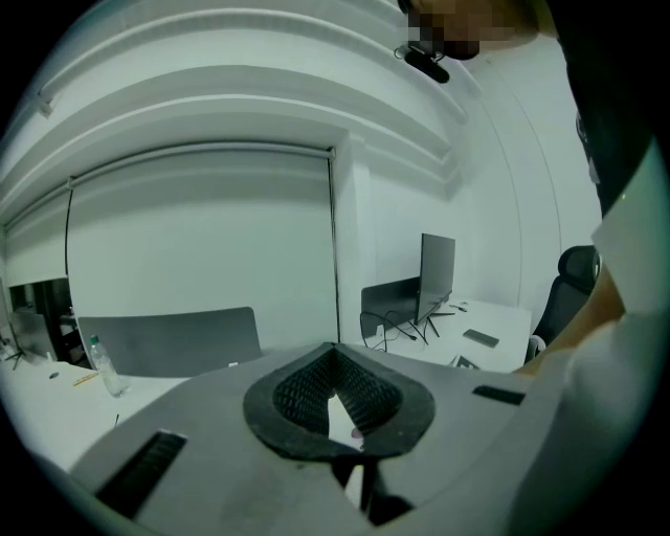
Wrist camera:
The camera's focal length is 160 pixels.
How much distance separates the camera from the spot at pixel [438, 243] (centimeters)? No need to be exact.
65 centimeters
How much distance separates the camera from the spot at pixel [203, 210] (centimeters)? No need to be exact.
59 centimeters
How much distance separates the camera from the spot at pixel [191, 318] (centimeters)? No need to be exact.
38 centimeters
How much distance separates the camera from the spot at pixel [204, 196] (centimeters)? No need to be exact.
59 centimeters
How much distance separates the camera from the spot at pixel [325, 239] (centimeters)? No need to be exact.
86 centimeters
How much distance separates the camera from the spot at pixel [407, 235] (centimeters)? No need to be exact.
87 centimeters
